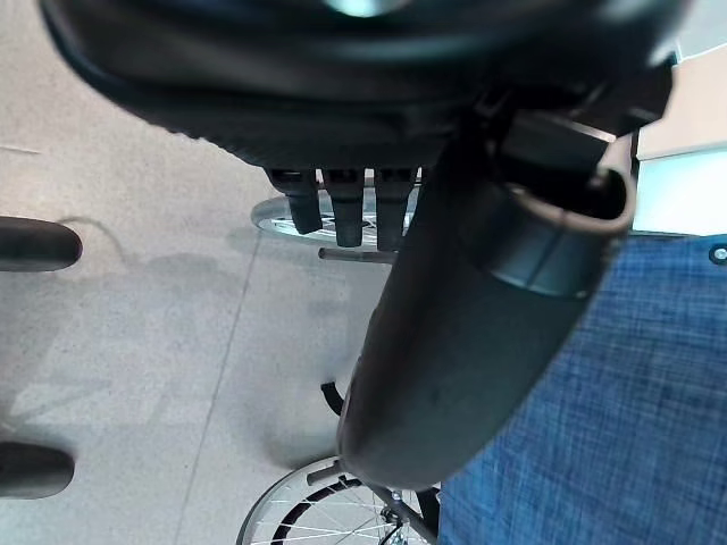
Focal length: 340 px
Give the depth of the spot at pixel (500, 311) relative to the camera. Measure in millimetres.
58 mm.
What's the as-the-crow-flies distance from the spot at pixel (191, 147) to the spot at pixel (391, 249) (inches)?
26.6 in.
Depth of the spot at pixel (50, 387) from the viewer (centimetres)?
56.5 cm.
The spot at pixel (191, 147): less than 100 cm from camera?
Yes.
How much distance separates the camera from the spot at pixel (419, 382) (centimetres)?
6.6 cm.
